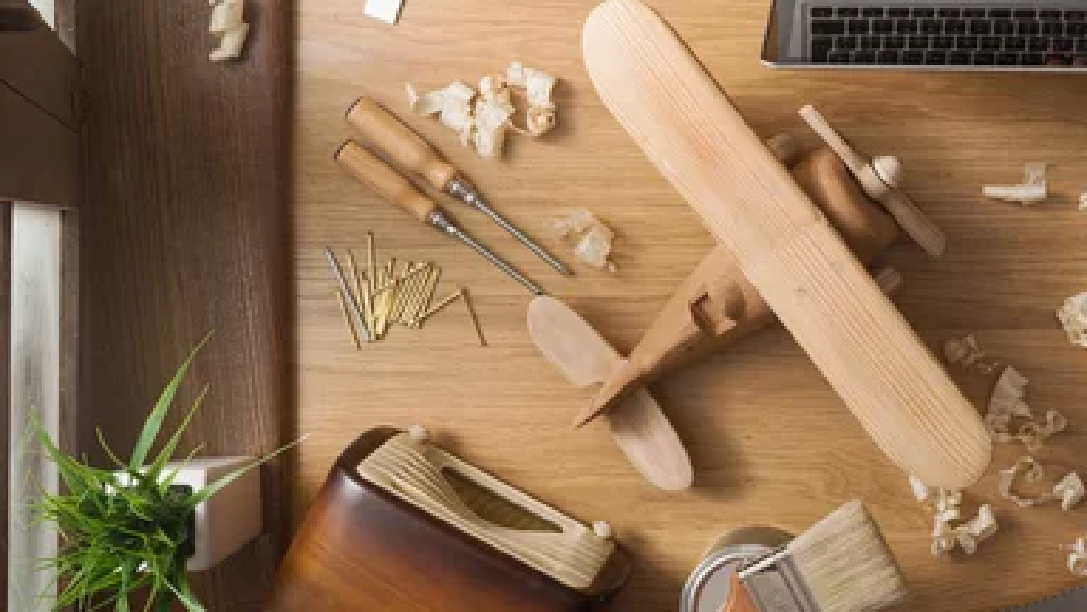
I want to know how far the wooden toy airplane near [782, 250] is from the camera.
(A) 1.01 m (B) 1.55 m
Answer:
B
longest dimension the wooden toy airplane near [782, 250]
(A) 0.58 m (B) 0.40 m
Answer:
B
